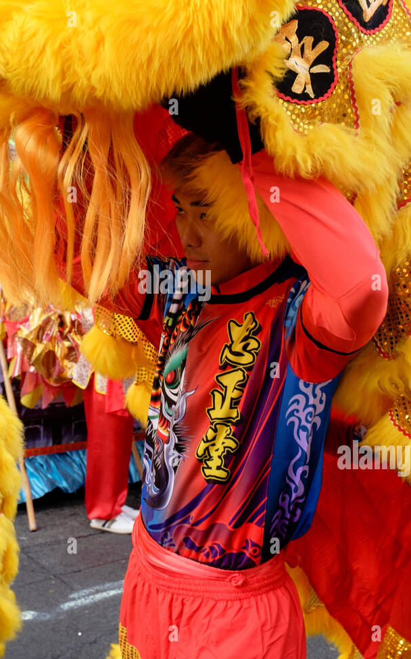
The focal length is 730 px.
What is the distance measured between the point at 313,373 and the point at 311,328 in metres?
0.12

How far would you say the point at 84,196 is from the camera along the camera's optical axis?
51.6 inches

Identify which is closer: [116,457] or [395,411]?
[395,411]

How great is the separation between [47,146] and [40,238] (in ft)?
0.61

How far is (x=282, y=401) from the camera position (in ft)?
4.68

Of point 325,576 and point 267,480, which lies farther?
point 325,576

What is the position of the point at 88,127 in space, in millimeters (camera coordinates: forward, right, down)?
(1223, -197, -340)

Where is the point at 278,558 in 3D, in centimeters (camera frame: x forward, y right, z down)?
(151, 15, 46)

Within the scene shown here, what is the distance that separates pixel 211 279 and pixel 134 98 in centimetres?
52

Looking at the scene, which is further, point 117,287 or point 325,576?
point 325,576

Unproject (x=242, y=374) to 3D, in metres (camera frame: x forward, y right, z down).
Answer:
(1.45, 0.07, 0.09)

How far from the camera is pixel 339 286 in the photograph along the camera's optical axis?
1175 millimetres

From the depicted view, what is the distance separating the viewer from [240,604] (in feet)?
4.67

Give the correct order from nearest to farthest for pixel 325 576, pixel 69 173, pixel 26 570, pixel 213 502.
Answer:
pixel 69 173 → pixel 213 502 → pixel 325 576 → pixel 26 570

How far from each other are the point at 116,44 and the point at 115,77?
0.15 feet

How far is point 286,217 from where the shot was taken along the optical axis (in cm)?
121

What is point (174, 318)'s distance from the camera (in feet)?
5.36

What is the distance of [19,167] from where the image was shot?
4.34ft

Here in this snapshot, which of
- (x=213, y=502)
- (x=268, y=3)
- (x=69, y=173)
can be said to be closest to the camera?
(x=268, y=3)

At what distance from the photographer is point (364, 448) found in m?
1.60

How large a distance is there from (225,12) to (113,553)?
3780mm

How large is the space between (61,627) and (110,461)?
1.23m

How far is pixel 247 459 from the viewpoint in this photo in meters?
1.46
